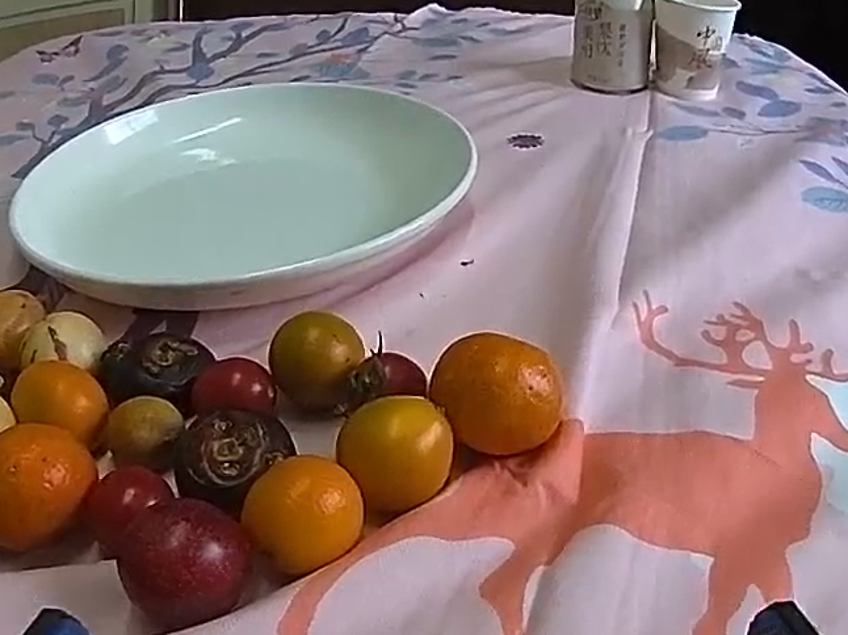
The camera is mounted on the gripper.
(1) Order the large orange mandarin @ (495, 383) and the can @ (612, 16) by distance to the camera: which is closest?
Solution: the large orange mandarin
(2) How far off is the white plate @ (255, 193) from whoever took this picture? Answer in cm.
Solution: roughly 45.2 cm
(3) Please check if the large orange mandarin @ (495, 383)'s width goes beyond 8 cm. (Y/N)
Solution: N
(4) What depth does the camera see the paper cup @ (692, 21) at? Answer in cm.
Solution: roughly 55.8 cm
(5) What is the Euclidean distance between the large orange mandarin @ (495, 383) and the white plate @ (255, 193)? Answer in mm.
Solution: roughly 249 mm
